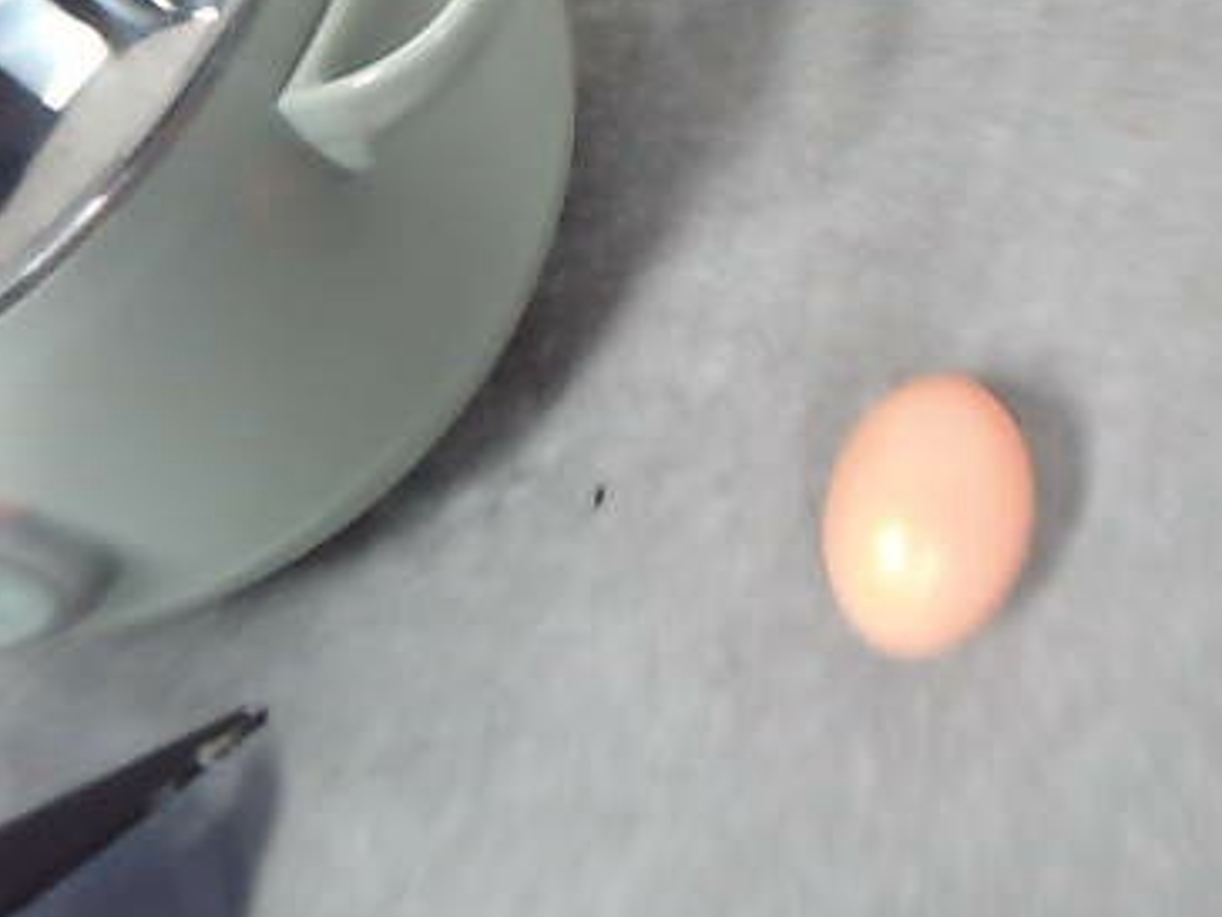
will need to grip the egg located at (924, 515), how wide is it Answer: about 4.4 cm
